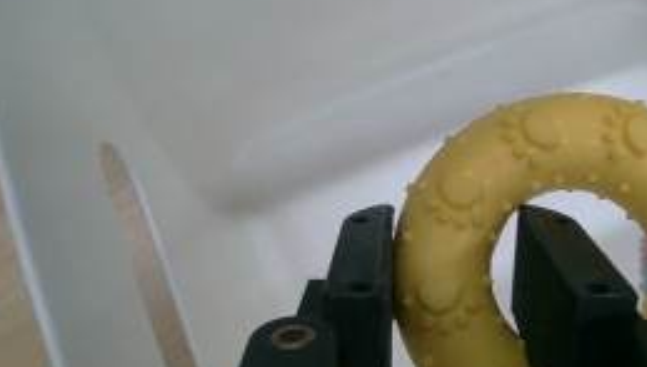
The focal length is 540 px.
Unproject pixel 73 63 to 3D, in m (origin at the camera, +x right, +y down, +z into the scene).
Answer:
(-0.062, -0.030, 0.150)

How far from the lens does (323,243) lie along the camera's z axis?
9.49 inches

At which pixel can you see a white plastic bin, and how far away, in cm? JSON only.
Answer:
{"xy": [33, 171], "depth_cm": 11.1}

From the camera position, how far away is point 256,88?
0.741 ft

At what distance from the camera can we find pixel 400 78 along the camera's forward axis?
0.252 metres

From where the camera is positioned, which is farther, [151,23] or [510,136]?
[151,23]

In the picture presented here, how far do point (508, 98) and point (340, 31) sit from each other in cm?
8.9

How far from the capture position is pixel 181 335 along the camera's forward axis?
0.783ft

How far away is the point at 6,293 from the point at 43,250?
0.176 metres

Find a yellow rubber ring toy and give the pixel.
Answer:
(570, 156)

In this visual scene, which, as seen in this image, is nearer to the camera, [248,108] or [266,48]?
[266,48]

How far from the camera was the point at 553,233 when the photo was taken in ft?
0.275

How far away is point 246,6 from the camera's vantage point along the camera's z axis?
18.7 cm

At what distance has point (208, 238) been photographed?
0.221m

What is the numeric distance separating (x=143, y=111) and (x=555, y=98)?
14.3cm

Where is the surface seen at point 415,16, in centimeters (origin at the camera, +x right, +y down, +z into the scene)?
(3.9, -6.9, 22.6)

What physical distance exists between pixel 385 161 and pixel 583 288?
18.3cm

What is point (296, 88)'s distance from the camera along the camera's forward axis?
0.778 feet

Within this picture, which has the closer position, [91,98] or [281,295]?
[91,98]
